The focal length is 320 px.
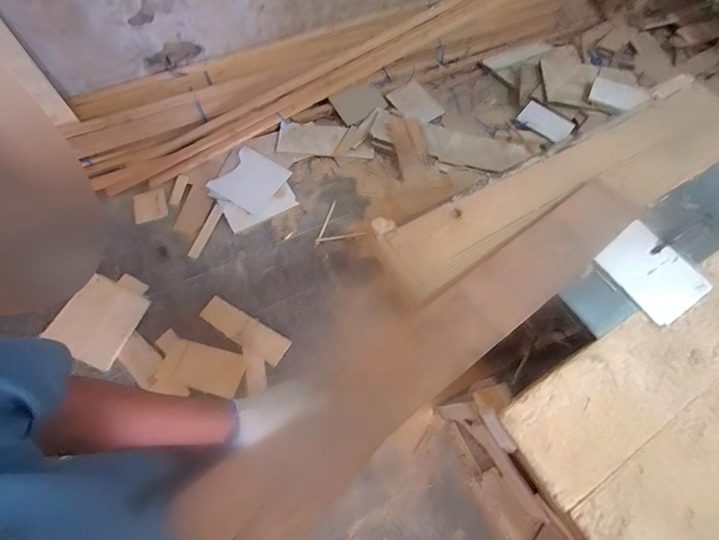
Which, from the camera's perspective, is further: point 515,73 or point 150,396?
point 515,73

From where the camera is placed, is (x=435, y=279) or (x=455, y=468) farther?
(x=455, y=468)

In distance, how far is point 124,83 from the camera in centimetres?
204.9

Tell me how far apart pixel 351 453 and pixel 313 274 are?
81.6cm

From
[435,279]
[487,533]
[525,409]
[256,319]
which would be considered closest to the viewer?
[525,409]

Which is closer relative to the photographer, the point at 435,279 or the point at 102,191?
the point at 435,279

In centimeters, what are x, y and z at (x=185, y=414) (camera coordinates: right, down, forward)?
(-23.0, 19.1, 42.6)

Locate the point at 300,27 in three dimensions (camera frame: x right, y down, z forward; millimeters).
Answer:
(-366, -1513, 2006)

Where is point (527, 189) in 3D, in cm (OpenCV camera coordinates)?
(39.6, -18.9, 75.9)

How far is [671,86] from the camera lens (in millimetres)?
950

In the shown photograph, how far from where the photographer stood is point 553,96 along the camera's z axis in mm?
1997

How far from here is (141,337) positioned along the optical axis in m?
1.46

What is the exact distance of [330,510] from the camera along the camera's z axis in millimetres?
1276

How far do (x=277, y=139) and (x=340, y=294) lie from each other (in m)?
1.05

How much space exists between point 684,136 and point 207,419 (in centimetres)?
126.8

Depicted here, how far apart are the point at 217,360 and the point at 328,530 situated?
0.80 m

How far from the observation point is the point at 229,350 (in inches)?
56.03

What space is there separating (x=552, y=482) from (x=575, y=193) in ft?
1.96

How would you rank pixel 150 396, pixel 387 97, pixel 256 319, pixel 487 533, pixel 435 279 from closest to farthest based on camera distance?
pixel 150 396
pixel 435 279
pixel 487 533
pixel 256 319
pixel 387 97

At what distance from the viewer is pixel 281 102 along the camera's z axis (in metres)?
1.87

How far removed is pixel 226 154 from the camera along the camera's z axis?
6.060ft

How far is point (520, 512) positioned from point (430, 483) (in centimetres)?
32.5

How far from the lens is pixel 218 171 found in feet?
6.09
